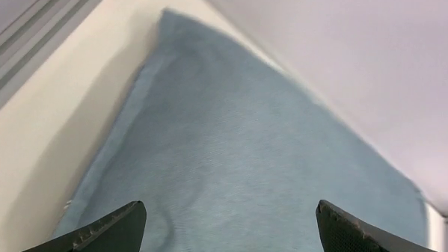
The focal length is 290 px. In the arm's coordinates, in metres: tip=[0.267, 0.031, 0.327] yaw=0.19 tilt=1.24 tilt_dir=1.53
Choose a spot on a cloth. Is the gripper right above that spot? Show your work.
Cloth: pixel (229, 162)
Spot straight below the gripper: (106, 240)
Offset right in the picture ≈ 0.100 m
Offset up in the picture ≈ 0.086 m
Picture right, in the arm's axes = (cos(yaw), sin(yaw)) = (cos(0.19), sin(0.19)) = (0.982, 0.189)
Picture up, in the arm's axes = (-sin(yaw), cos(yaw)) = (-0.189, 0.982)
Move = offset right × picture right + offset up × picture up = 0.100 × (0.982, 0.189) + 0.086 × (-0.189, 0.982) = (0.082, 0.103) m
Target = tip + move = (0.267, 0.031) + (0.082, 0.103) = (0.349, 0.134) m
Distance to move = √(0.082² + 0.103²) = 0.132 m
Lined up (within 0.02 m)? 0.132 ≥ 0.02, so no
